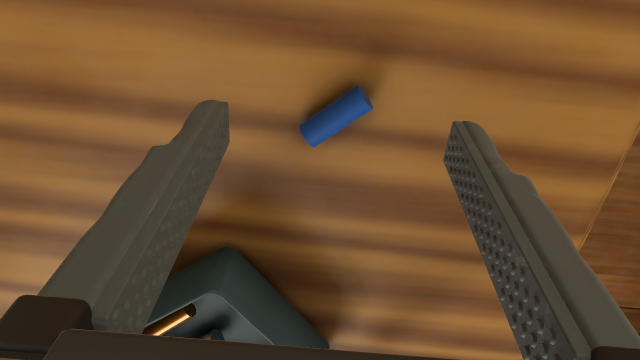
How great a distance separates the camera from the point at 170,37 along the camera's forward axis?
0.791 ft

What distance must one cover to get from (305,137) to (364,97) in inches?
1.55

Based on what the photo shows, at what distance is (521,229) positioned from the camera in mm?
108

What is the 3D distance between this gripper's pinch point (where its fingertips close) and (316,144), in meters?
0.089

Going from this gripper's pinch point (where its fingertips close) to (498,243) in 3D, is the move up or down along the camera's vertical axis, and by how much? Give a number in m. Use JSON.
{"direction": "down", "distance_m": 0.034}

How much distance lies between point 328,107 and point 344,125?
0.013 meters

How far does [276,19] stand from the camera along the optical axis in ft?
0.768

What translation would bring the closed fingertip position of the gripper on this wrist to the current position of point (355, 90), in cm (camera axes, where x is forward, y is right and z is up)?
(7.4, 1.2, 3.0)

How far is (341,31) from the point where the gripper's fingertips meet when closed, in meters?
0.091

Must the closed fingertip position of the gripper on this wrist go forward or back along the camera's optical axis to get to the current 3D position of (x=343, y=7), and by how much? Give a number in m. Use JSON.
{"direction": "forward", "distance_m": 0.063}

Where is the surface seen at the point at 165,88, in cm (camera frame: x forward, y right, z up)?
(25.6, -8.8, 5.2)

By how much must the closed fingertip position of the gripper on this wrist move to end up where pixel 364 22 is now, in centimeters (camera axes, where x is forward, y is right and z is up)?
(6.6, 1.6, 6.4)

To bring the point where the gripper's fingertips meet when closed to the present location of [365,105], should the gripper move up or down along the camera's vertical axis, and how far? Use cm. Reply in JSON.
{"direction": "up", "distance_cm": 2.2}

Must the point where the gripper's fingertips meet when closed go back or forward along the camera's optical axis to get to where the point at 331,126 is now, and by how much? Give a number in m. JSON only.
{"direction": "forward", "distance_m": 0.081}

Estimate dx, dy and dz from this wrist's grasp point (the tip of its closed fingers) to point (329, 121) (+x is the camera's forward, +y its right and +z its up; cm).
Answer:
(7.9, -0.2, 1.4)

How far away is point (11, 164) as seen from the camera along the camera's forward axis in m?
0.287

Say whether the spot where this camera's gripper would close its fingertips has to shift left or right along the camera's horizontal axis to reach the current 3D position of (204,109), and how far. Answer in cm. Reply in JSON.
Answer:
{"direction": "left", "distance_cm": 4.6}

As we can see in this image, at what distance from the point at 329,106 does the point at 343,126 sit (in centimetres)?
1.3

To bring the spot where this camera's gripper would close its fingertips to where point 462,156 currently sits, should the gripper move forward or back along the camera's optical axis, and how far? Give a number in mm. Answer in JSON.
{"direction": "back", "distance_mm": 19}

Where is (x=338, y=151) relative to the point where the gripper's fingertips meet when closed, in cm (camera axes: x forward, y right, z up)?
(10.6, 0.4, -0.1)
